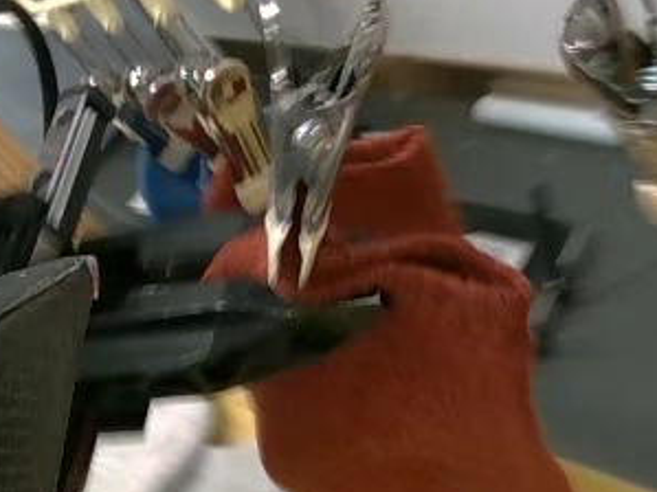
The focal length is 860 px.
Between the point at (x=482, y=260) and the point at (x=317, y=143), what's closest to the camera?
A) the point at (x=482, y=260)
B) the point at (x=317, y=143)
B

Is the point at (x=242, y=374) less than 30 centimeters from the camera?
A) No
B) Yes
B

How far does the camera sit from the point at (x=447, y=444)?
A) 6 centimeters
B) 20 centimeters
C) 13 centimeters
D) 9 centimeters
B

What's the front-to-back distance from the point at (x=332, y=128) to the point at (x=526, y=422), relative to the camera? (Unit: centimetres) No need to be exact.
6 centimeters.

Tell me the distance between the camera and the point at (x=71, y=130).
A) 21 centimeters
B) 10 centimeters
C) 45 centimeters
A

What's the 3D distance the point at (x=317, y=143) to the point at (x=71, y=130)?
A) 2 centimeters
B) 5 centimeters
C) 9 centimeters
C

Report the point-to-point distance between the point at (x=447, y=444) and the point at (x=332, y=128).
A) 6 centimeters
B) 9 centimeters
B

